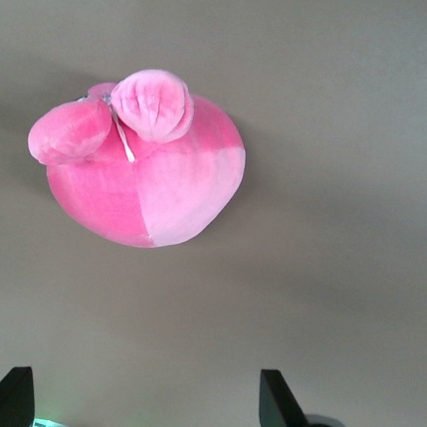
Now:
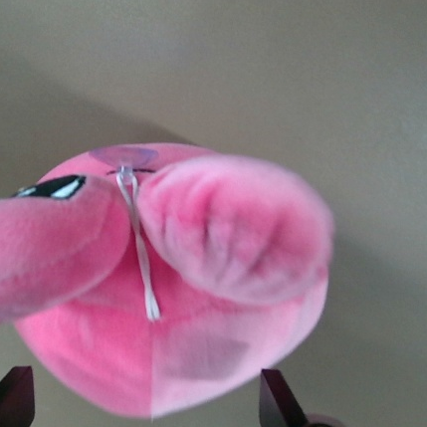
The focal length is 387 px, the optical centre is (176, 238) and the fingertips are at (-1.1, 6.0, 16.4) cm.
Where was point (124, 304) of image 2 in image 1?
[117, 158]
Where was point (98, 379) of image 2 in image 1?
[113, 205]
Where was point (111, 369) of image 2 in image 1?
[117, 195]
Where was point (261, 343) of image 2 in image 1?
[190, 171]
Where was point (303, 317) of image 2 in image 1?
[220, 163]
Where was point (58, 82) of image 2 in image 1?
[60, 65]
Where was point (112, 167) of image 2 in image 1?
[100, 94]
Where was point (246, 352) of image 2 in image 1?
[185, 178]
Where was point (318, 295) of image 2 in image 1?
[231, 154]
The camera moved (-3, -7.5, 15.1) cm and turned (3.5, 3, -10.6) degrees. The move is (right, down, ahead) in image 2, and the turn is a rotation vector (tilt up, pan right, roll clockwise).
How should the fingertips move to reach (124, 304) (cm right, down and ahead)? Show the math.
In image 1: (117, 158)
Lens distortion: small
Without the rotation = (117, 158) rotated by (-3.5, -3, 10.6) degrees = (111, 170)
Shift in y = 170 - 304 = -134 px
Pixels from centre = 170 - 238 = -68 px
Depth = (focal length * move down - pixels from centre * move ahead) / shift = (387 * (-7.5) - (-68) * 15.1) / (-134) = (-2902.5 - (-1026.8)) / (-134) = -1875.7 / (-134) = 14.0 cm
Right of the camera = (x - centre x) * depth / focal length = (124 - 176) * 14.0 / 387 = -1.9 cm
Down from the camera = (y - centre y) * depth / focal length = (304 - 238) * 14.0 / 387 = 2.4 cm
Offset = (right, down, depth) - fingertips = (-1.9, 2.4, 14.0) - (-1.1, 6.0, 16.4) = (-0.8, -3.6, -2.4) cm
Would the fingertips close on that exact spot? no
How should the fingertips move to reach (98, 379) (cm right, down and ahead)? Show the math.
In image 1: (113, 205)
Lens distortion: small
Without the rotation = (113, 205) rotated by (-3.5, -3, 10.6) degrees = (97, 215)
Shift in y = 215 - 379 = -164 px
Pixels from centre = 215 - 238 = -23 px
Depth = (focal length * move down - pixels from centre * move ahead) / shift = (387 * (-7.5) - (-23) * 15.1) / (-164) = (-2902.5 - (-347.3)) / (-164) = -2555.2 / (-164) = 15.6 cm
Right of the camera = (x - centre x) * depth / focal length = (98 - 176) * 15.6 / 387 = -3.1 cm
Down from the camera = (y - centre y) * depth / focal length = (379 - 238) * 15.6 / 387 = 5.7 cm
Offset = (right, down, depth) - fingertips = (-3.1, 5.7, 15.6) - (-1.1, 6.0, 16.4) = (-2.0, -0.3, -0.8) cm
Would the fingertips close on that exact spot? maybe
